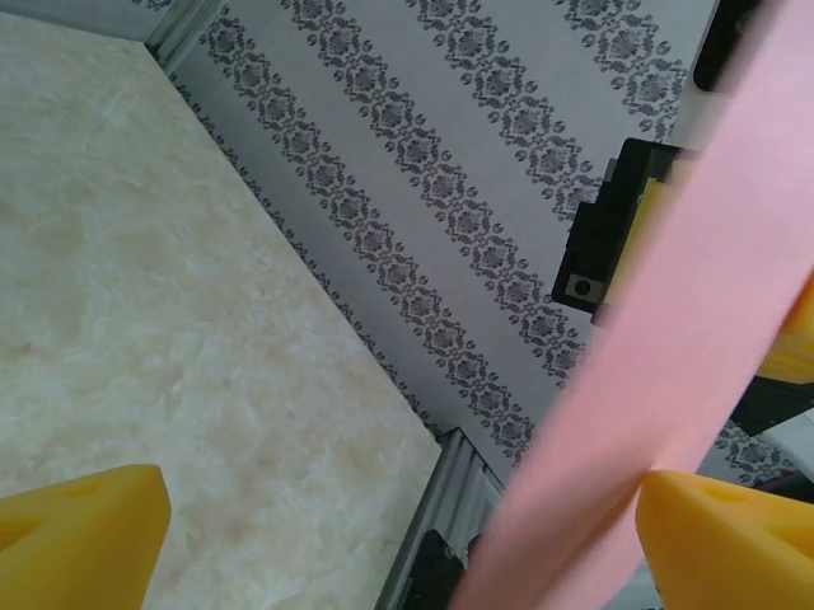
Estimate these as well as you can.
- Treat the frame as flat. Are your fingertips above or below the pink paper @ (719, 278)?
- Below.
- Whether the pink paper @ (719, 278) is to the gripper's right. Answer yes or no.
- Yes.
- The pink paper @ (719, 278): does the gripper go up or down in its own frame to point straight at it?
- Up.
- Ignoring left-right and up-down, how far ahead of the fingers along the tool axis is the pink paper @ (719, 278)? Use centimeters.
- Approx. 0.8 cm.
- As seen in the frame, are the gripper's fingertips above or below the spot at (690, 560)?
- Above.
